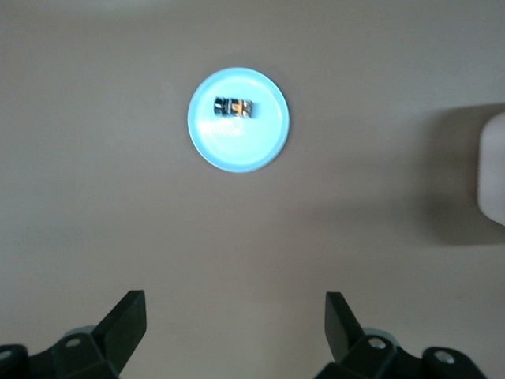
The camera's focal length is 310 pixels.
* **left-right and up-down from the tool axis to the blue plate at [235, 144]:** 0.03 m to the left, 0.12 m up
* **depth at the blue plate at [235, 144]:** 0.58 m
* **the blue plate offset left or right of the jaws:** 0.03 m to the left
